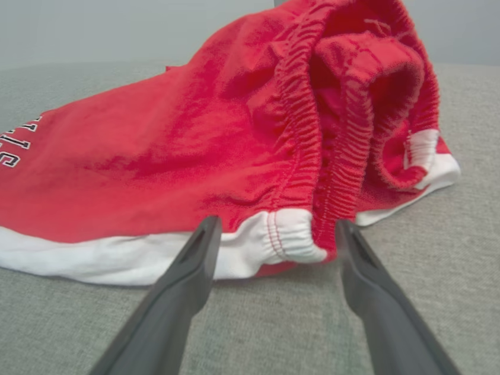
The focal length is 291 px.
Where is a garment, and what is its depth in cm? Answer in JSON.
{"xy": [169, 136], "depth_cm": 16.2}
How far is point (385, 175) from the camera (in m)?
0.13
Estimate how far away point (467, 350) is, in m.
0.11
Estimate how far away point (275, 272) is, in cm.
13.0
